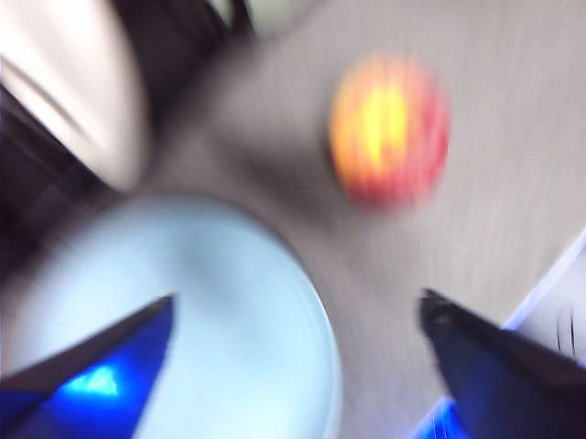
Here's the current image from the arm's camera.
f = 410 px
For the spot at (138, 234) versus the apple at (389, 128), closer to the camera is the apple at (389, 128).
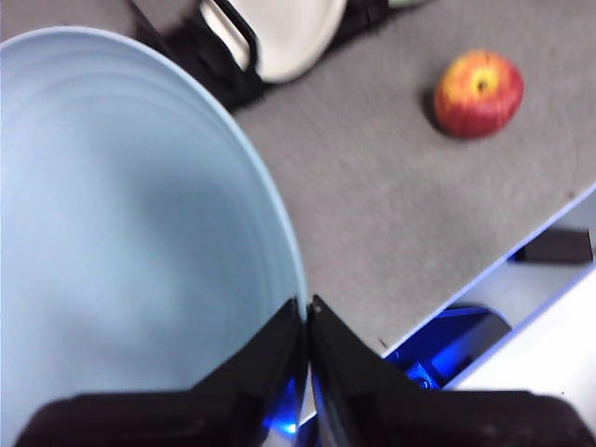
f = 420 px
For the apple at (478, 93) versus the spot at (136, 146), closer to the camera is the spot at (136, 146).
